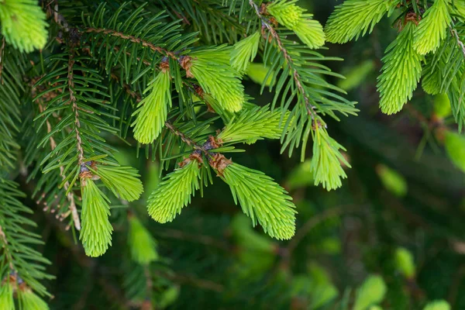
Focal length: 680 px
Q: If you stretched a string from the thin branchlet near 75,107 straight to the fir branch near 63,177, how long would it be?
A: about 4.3 centimetres
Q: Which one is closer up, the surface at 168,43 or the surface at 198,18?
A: the surface at 168,43
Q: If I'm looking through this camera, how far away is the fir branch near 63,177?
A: about 30.7 centimetres
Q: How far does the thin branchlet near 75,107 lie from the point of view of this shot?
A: about 27.8 centimetres
